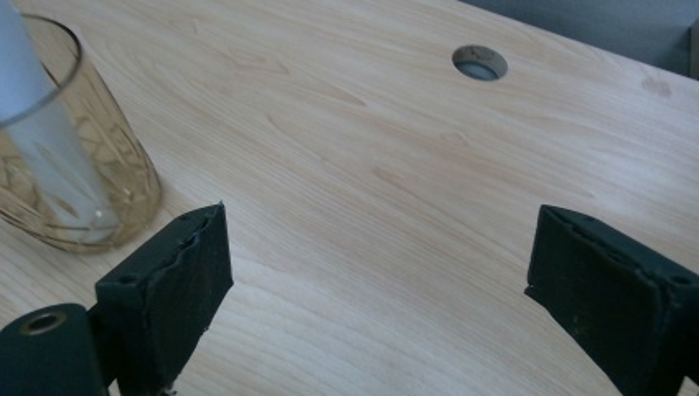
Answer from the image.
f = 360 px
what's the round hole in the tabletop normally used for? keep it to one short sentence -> it's normally used for passing cables through the desk.
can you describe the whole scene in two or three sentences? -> two dark gripper fingers reach in over a light wood-grain tabletop. on the left there's a see-through amber tumbler with a patterned surface and a pale, tube-like object standing in it. there's a round hole near the back of the table, and a grey surface behind it.
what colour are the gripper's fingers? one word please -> black
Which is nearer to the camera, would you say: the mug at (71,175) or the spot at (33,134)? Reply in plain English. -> Of the mug at (71,175) and the spot at (33,134), nearest the camera position is the spot at (33,134).
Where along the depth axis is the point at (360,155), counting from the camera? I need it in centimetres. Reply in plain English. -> The picture puts the point at (360,155) at a depth of 25.5 cm.
